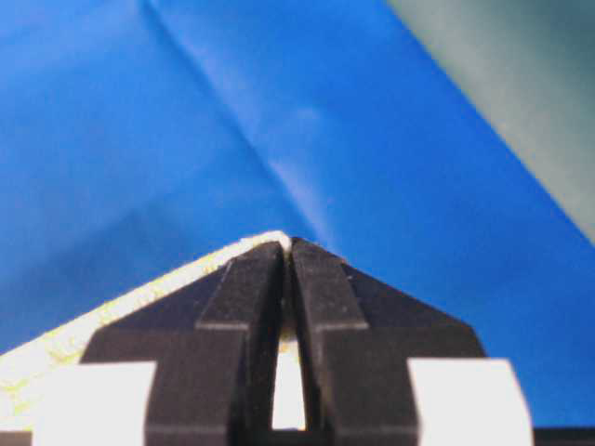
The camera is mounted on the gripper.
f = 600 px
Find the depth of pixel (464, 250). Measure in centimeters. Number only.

30.9

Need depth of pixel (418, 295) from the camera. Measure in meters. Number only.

0.301

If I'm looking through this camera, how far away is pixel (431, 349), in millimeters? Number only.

79

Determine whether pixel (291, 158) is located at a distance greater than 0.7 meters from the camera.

no

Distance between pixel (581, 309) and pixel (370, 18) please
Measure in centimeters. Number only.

21.2

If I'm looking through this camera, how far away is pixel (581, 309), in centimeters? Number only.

29.2

